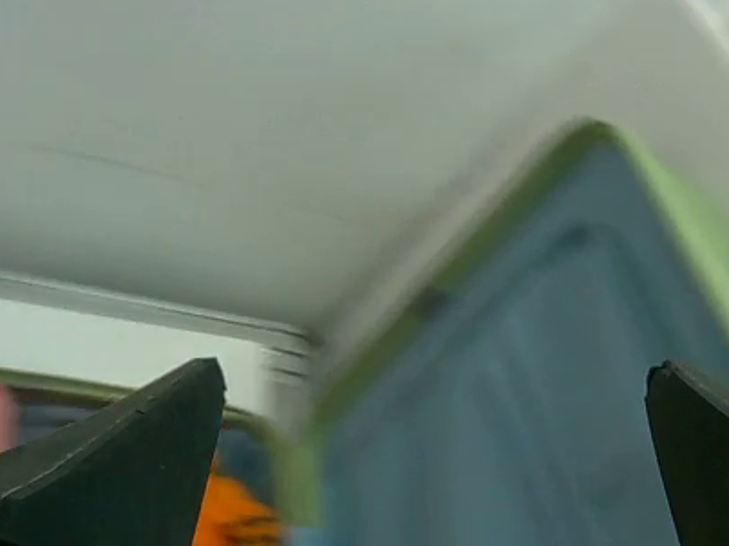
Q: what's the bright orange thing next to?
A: the big blue panel with green edges
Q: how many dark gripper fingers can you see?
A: there are two dark gripper fingers.
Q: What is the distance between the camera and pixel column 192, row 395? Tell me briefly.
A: 135 mm or so.
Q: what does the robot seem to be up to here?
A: hard to tell, the view is blurry
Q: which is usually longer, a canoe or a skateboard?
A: a canoe is usually much longer than a skateboard.
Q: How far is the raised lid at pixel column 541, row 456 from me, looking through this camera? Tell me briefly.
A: 418 mm from the camera.
